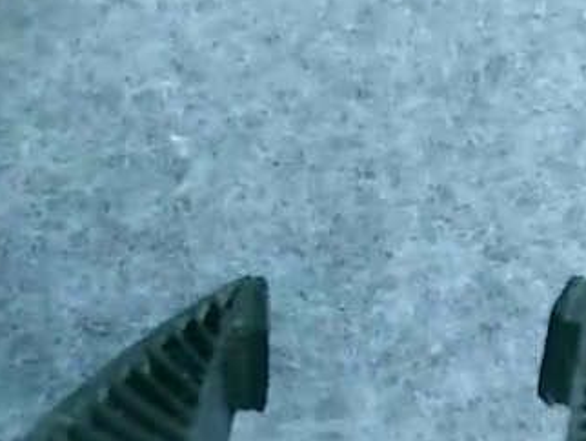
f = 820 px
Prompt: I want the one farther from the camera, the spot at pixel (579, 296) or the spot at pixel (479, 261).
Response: the spot at pixel (479, 261)

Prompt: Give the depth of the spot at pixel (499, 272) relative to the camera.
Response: 0.165 m

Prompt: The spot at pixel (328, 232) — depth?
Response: 0.165 m

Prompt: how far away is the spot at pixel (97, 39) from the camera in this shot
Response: 0.171 m

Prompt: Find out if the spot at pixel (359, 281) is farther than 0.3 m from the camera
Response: no

